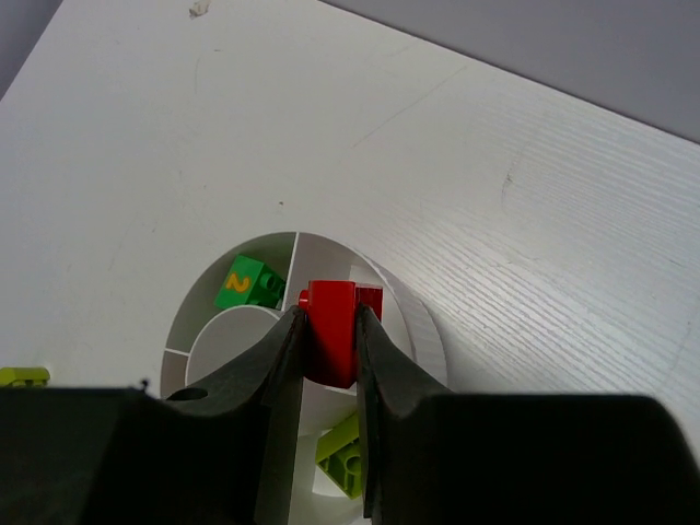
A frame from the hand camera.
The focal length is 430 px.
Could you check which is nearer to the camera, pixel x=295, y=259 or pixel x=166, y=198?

pixel x=295, y=259

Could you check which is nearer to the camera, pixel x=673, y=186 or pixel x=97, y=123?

pixel x=673, y=186

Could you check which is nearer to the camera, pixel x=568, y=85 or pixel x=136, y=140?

pixel x=568, y=85

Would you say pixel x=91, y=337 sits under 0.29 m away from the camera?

No.

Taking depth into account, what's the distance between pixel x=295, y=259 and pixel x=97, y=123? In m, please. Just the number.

0.400

